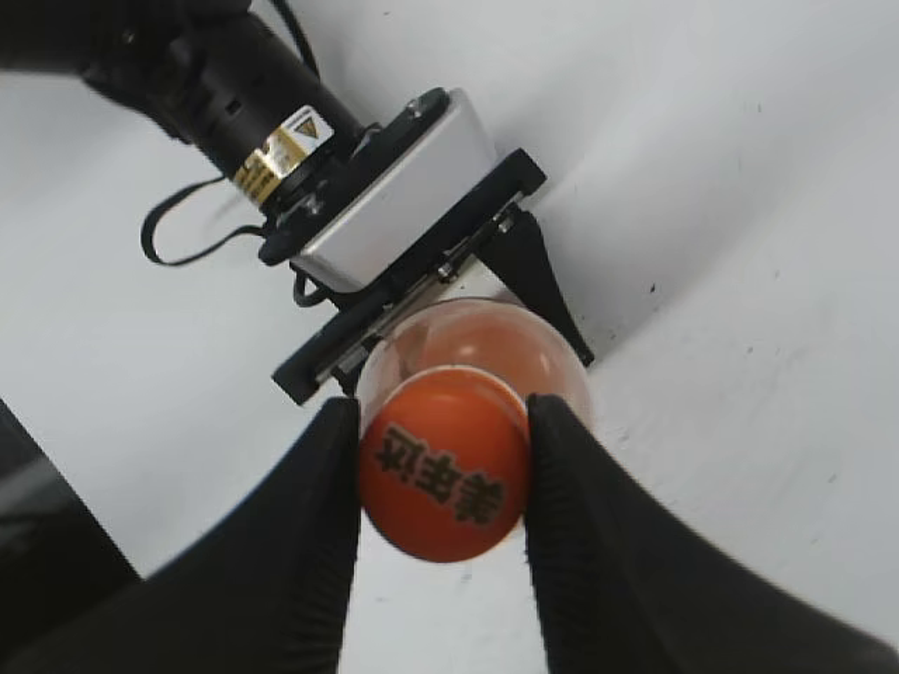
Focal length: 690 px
Q1. How wide is the orange cap at pixel 444,457 where the fingers would close on it? No need to be exact. Answer in a sentence.
A1. It's about 3 cm across.

